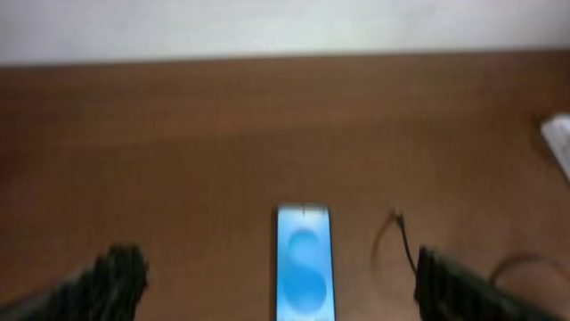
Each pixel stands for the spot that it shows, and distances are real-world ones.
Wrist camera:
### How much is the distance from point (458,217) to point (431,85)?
270 mm

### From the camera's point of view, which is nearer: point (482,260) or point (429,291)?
point (429,291)

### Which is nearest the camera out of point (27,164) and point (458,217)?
point (27,164)

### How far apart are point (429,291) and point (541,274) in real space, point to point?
499 mm

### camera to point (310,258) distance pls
388 mm

